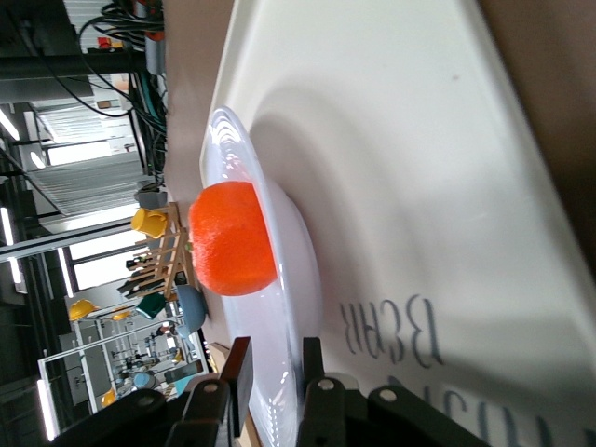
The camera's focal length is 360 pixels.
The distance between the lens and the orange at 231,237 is 19.8 centimetres.
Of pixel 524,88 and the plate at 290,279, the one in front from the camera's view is pixel 524,88.
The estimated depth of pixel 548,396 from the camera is 9.9 centimetres.
